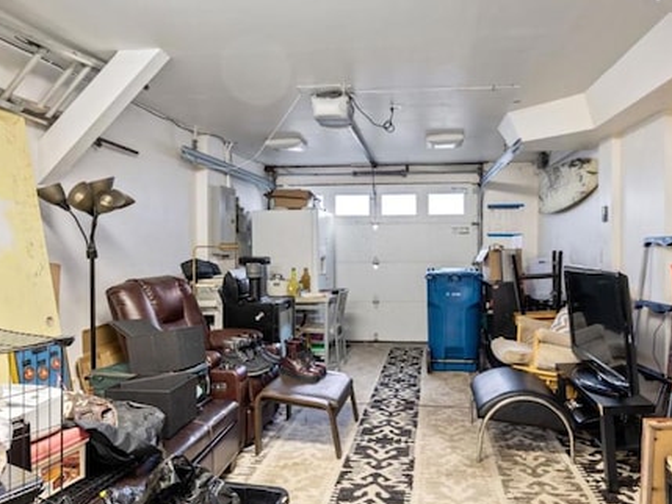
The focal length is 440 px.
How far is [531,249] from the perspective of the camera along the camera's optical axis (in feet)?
19.5

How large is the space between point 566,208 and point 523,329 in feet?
5.48

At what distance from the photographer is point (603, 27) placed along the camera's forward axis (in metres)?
2.25

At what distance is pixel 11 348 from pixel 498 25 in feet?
8.10

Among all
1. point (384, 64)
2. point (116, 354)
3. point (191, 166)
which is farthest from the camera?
point (191, 166)

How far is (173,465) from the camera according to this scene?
1.76 meters

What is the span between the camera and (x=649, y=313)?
10.1 ft

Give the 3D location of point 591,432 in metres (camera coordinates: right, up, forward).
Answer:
(1.68, -1.19, 2.74)

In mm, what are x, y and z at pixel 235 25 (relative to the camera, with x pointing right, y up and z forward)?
(-515, 1190, 2405)

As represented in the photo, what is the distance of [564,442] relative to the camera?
2877 millimetres

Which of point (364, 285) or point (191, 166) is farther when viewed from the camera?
point (364, 285)

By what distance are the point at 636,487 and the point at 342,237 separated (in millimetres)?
4820

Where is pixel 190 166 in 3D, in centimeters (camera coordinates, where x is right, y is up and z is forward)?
(-142, 84, 455)

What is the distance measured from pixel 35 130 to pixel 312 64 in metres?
1.69

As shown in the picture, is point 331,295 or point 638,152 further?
point 331,295

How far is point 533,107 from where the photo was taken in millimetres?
3641

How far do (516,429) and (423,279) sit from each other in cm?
330

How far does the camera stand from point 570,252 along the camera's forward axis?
15.4 feet

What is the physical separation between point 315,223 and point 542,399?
3.28 meters

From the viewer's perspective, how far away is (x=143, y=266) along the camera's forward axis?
3.79 metres

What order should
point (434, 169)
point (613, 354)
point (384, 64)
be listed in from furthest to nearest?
1. point (434, 169)
2. point (384, 64)
3. point (613, 354)

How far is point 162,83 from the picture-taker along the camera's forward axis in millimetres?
3345

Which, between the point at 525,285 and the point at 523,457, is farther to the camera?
the point at 525,285
